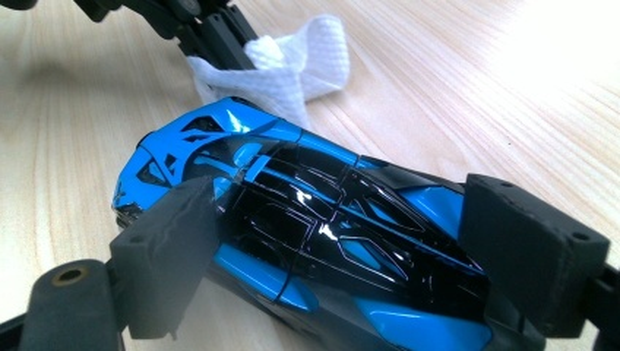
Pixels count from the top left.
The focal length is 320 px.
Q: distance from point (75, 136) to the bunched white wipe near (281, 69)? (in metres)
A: 0.11 metres
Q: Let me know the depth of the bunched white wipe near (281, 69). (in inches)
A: 5 inches
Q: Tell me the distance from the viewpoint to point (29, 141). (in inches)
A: 6 inches
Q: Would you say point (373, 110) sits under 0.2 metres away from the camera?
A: yes
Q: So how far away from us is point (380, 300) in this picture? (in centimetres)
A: 9 centimetres
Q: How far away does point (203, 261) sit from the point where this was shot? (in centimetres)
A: 8 centimetres
